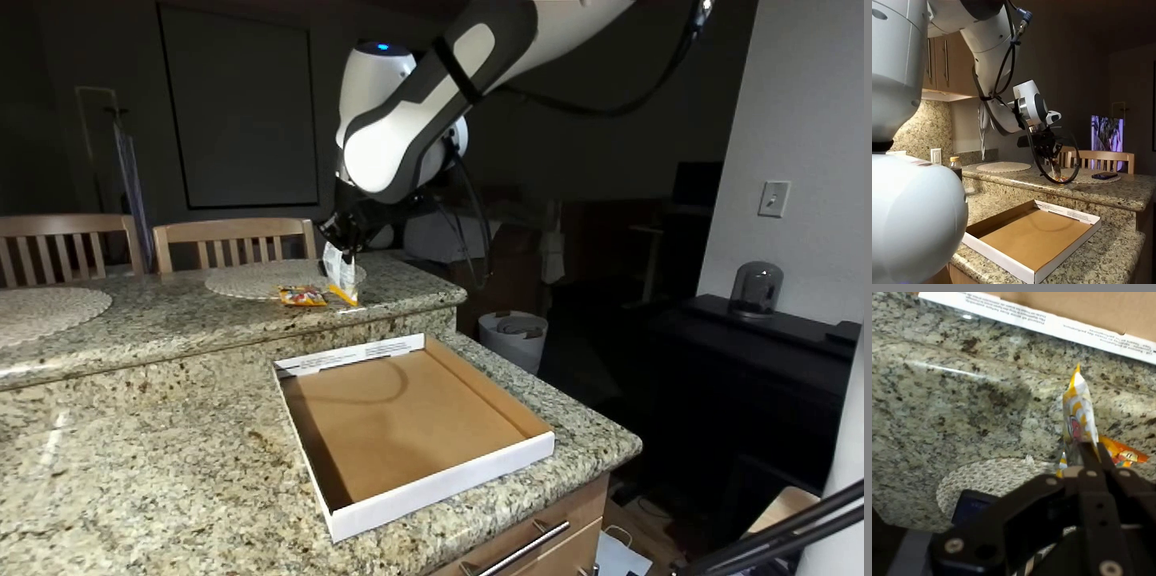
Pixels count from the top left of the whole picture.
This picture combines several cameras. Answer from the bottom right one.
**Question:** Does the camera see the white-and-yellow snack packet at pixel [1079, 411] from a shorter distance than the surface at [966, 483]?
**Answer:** yep

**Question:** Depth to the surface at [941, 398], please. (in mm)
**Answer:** ~321 mm

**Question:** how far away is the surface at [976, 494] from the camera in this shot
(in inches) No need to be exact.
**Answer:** ~18 in

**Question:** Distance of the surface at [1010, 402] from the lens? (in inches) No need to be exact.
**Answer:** ~12 in

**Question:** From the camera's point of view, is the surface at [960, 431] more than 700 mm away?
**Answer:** nope

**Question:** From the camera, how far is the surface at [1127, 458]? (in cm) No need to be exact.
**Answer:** ~32 cm

